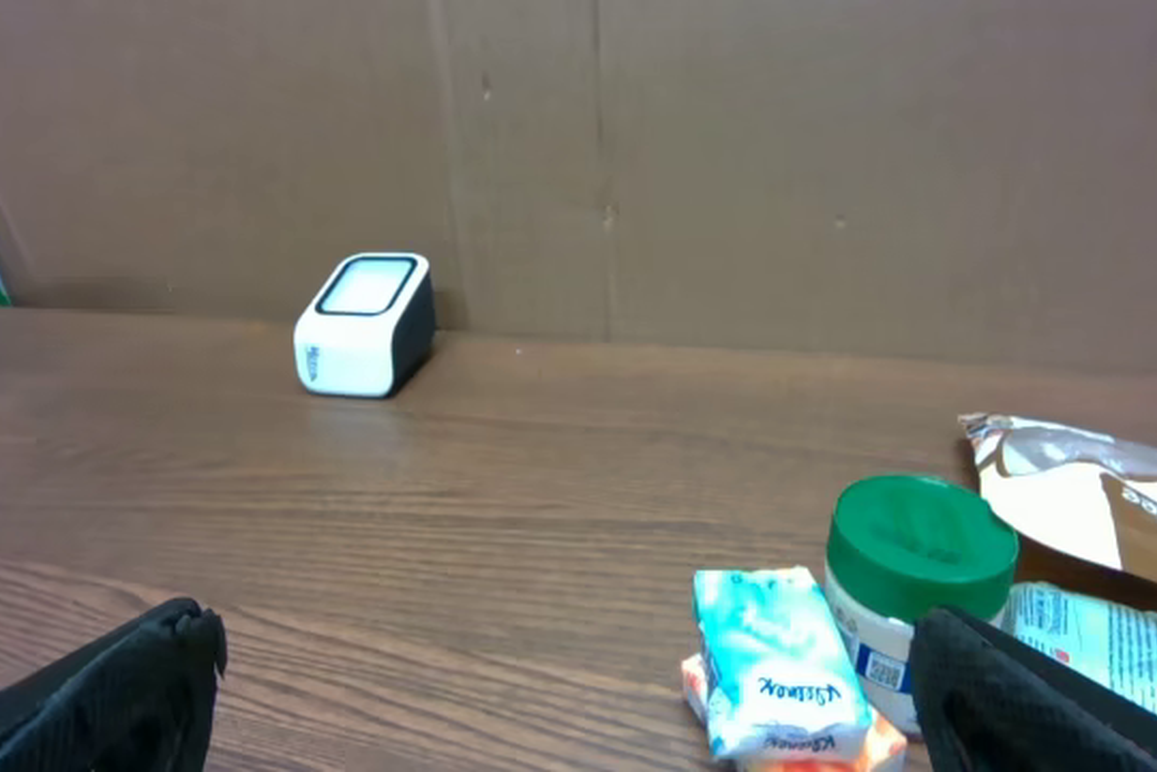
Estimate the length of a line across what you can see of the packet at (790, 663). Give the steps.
Real size ~ 5.0 cm
Edge pixels: (708, 673), (846, 657)
Size in the image = sqrt((846 - 708)**2 + (673 - 657)**2) = 139 px
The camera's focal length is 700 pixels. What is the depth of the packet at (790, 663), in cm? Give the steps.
Depth = focal length * real size / size in the image = 700 * 5.0 / 139 = 25.2 cm
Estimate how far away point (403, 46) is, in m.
0.593
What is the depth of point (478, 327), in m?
0.700
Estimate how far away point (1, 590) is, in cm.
38.7
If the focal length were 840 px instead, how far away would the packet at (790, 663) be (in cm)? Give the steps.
Depth = focal length * real size / size in the image = 840 * 5.0 / 139 = 30.2 cm
